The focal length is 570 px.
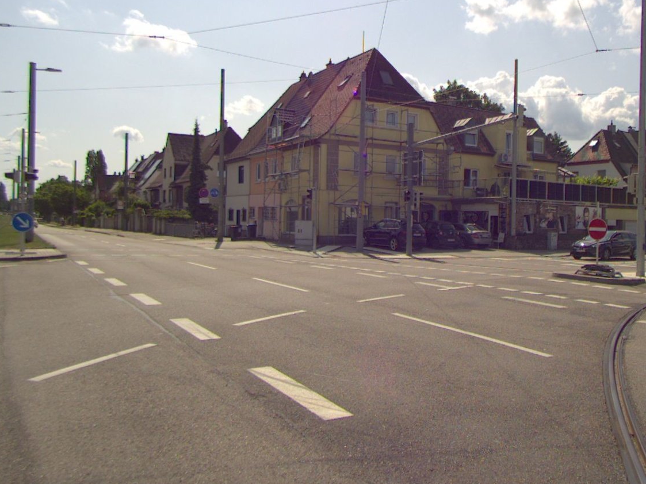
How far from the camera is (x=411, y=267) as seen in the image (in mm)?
16097

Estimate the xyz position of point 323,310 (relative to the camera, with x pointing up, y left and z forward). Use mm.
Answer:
(-957, -21, 8355)

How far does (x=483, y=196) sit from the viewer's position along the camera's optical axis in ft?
118

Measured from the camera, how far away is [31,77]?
29652 millimetres

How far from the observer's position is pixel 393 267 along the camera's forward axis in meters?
15.8

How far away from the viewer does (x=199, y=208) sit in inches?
2066

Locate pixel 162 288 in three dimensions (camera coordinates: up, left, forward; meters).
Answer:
(-0.77, 2.74, 10.10)

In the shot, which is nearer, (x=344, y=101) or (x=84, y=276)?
(x=84, y=276)

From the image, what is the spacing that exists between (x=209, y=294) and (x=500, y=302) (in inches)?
191

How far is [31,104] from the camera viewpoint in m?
29.7

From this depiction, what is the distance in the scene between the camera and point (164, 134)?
7041 cm

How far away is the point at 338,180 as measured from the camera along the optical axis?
34833 mm

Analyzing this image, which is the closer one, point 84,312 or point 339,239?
point 84,312

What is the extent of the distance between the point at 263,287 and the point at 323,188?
23966mm

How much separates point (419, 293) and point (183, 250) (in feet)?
42.3

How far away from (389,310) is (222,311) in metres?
2.40

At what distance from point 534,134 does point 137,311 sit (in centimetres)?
4089

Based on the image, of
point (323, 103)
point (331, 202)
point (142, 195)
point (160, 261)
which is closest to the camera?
point (160, 261)

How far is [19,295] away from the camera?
9.31 m

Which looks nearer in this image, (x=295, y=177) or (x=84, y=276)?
(x=84, y=276)

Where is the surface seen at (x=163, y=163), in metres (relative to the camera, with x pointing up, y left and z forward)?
(9.34, 19.57, 71.60)

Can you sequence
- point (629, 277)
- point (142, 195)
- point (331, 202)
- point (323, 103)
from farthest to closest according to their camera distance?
point (142, 195), point (323, 103), point (331, 202), point (629, 277)

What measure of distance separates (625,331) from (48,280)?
1003 cm
